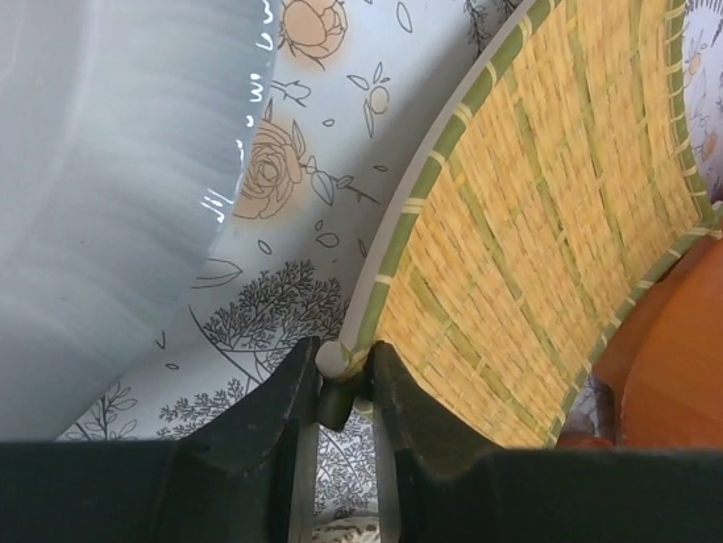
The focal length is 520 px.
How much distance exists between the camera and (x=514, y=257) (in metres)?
0.21

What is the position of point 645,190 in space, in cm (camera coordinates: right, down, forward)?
(14.4, -4.1, 26.5)

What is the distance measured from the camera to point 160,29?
0.08 meters

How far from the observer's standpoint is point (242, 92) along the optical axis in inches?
3.56

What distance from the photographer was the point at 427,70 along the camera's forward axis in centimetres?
16.2

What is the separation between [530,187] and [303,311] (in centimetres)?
10.4

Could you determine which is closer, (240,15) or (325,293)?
(240,15)

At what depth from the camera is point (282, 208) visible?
14.6 cm

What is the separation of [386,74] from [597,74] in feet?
0.33

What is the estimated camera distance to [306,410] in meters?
0.09

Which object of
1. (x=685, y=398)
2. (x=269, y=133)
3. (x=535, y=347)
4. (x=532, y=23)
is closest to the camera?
(x=269, y=133)

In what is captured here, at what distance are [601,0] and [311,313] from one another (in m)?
0.15

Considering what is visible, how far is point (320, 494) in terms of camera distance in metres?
0.20

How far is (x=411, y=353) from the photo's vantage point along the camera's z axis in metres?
0.19

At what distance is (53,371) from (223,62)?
60mm

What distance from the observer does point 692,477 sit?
0.03 meters

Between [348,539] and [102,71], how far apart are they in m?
0.20

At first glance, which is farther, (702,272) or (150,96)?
(702,272)

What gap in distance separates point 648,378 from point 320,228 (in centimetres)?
23.9

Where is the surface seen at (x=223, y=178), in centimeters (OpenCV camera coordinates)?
(-2.5, -1.7, 9.2)

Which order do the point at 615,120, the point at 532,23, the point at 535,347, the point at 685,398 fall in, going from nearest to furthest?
the point at 532,23 < the point at 615,120 < the point at 535,347 < the point at 685,398

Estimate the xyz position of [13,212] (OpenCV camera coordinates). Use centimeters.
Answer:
(-5.6, -1.0, 8.2)
